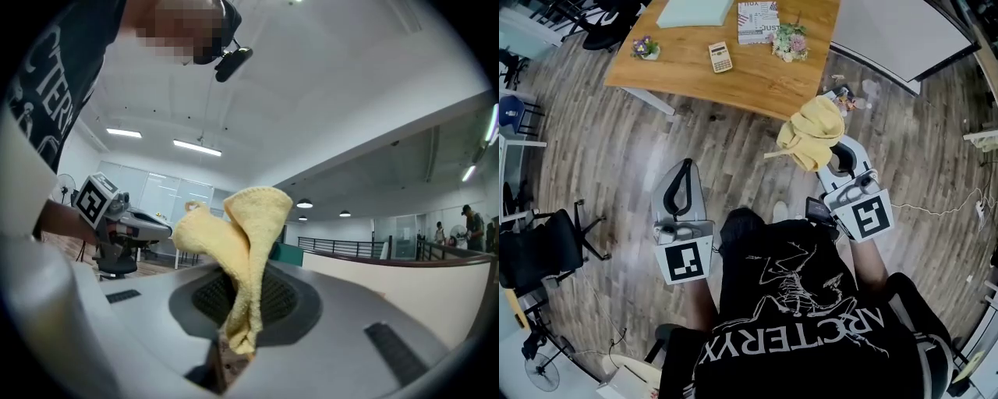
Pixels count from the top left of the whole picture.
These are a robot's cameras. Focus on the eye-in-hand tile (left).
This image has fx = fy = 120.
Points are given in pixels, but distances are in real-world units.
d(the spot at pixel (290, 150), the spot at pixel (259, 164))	1.39 metres
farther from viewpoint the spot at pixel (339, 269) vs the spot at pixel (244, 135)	The spot at pixel (244, 135)
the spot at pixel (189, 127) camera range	2.80 metres
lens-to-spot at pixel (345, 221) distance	5.19 metres
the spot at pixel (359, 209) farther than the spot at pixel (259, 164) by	1.19 metres
